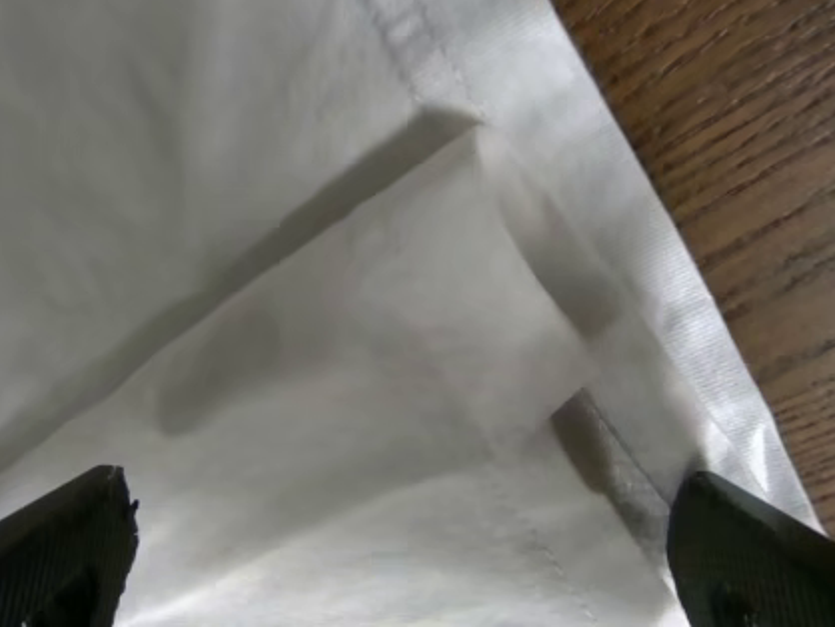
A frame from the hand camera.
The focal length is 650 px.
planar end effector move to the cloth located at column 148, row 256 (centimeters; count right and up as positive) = -4.4, 2.5
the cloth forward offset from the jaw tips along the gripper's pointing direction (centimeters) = 3.2
